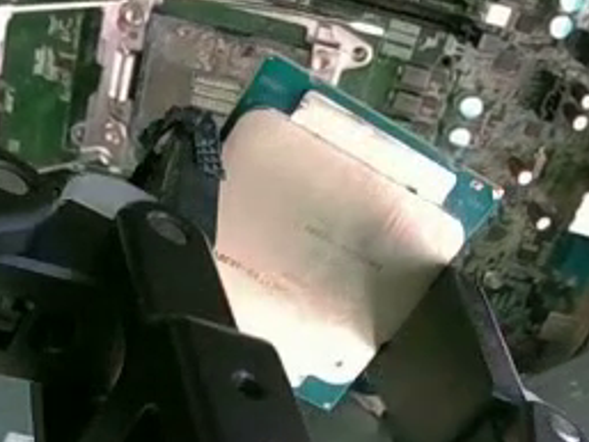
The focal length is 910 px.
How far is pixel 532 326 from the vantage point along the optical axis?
0.388 meters

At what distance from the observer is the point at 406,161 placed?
0.150 m

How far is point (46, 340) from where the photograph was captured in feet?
0.354

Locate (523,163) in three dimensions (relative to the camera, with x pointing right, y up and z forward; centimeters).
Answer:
(8.8, 2.1, 35.7)

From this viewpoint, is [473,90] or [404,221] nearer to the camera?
[404,221]

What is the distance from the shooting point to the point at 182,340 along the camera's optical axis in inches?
3.57

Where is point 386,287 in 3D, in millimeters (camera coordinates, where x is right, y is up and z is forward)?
(16, -12, 159)

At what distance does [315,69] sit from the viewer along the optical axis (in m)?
0.337

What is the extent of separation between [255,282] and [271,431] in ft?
0.244

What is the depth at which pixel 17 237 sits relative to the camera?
0.103 meters

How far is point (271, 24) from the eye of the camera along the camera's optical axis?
0.335 metres

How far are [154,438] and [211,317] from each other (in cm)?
1.7

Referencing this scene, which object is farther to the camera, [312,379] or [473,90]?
[473,90]

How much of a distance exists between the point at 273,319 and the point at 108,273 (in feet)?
0.183

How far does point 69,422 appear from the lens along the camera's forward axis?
108 mm

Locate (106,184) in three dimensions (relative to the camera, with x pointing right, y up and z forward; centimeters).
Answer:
(-2.6, 0.5, 12.7)

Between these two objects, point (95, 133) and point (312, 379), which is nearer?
point (312, 379)

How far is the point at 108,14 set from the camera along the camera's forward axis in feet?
1.054

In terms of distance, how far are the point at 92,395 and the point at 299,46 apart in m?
0.246
